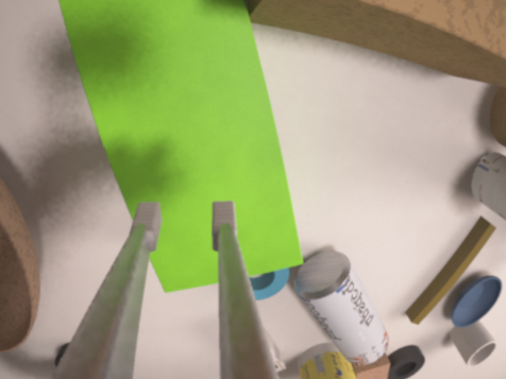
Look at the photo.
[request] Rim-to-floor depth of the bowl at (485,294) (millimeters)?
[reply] 17 mm
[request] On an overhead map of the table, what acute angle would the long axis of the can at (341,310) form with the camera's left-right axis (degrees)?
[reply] 59°
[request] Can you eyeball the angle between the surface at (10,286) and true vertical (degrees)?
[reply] 53°
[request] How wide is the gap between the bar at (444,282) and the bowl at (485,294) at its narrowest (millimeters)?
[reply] 31 mm
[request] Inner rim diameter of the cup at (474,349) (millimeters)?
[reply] 44 mm
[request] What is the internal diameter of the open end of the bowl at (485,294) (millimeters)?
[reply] 74 mm
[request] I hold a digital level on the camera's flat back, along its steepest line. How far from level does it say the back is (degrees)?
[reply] 24°
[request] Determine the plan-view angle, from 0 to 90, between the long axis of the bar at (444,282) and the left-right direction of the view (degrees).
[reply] 60°
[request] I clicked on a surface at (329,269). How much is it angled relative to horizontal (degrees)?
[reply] 90°
